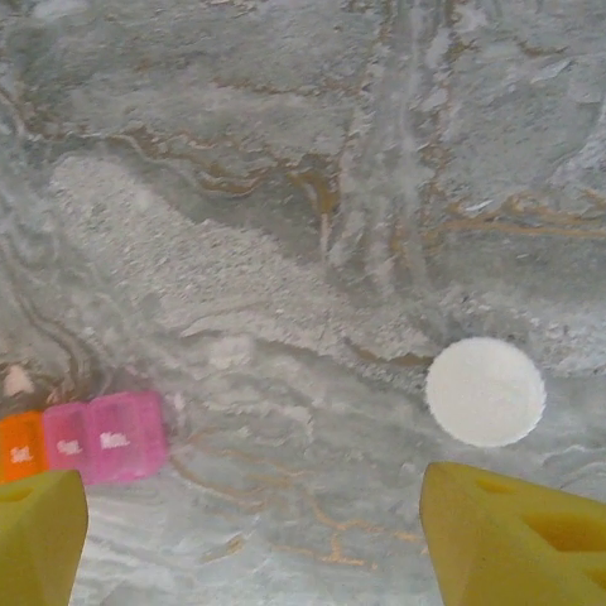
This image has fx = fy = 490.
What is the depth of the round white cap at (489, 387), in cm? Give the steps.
Real size ~ 4.1 cm
Edges: (445, 432), (524, 353)
Size in the image = sqrt((524 - 445)**2 + (432 - 353)**2) = 112 px
Depth = focal length * real size / size in the image = 490 * 4.1 / 112 = 17.9 cm
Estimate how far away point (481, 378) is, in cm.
18.4
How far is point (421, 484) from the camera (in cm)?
20.2
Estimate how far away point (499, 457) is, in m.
0.192
